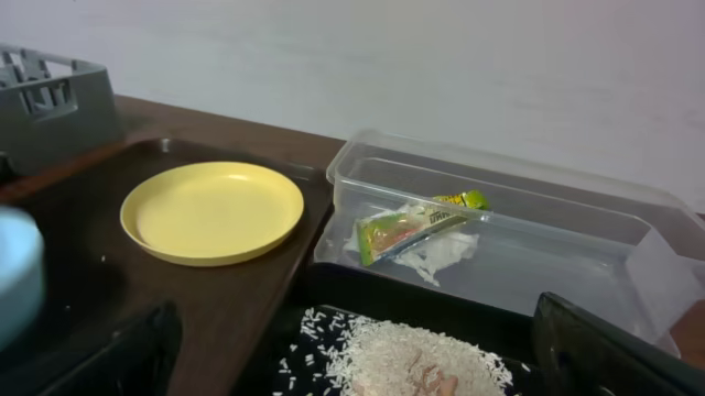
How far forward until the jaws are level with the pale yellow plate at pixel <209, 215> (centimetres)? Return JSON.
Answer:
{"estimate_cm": 27.6}
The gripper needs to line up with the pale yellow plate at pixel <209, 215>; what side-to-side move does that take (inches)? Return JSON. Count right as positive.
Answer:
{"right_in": -6.1}
